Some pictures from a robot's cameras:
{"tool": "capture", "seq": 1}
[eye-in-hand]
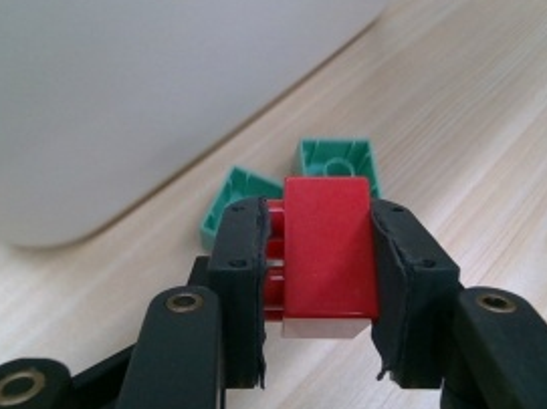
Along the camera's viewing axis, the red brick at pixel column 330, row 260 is 3.2 inches out.
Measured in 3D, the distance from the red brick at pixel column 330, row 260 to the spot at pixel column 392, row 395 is 4.3 inches.
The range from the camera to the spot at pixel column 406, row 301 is 2.6 inches.
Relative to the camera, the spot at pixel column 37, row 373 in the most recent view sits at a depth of 2.4 inches.
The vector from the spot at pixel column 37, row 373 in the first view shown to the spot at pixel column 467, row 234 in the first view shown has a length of 7.3 inches.
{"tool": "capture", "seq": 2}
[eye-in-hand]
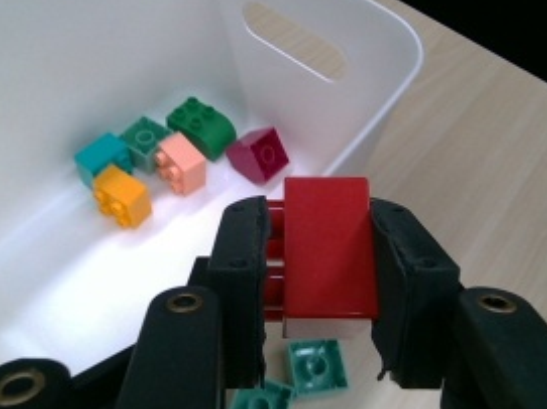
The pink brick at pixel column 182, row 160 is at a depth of 12.0 inches.
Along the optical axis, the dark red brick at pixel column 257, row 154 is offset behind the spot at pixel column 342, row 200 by 9.2 inches.
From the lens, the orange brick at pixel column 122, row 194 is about 11.1 inches away.
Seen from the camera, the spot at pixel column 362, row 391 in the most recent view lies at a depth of 10.6 inches.
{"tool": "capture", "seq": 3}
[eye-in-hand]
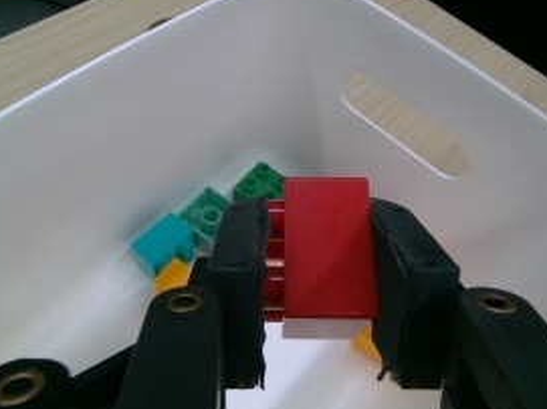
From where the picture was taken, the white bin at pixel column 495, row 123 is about 7.8 inches away.
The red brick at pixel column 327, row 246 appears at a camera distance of 3.3 inches.
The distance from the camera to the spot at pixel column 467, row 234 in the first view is 7.9 inches.
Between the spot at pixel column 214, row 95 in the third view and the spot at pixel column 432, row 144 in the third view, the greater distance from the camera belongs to the spot at pixel column 432, row 144 in the third view.
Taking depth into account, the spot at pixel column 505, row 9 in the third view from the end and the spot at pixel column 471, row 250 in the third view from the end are 7.1 inches apart.
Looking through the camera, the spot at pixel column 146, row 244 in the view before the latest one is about 11.9 inches away.
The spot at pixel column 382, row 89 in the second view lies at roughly 10.1 inches from the camera.
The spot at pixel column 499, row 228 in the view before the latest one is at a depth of 13.8 inches.
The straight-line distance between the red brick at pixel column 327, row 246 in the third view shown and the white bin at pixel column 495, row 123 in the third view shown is 6.0 inches.
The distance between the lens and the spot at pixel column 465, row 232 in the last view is 9.6 inches.
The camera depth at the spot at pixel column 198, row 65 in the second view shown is 13.7 inches.
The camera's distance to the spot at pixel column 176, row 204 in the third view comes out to 11.3 inches.
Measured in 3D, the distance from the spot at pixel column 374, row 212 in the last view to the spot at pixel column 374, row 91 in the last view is 12.9 inches.
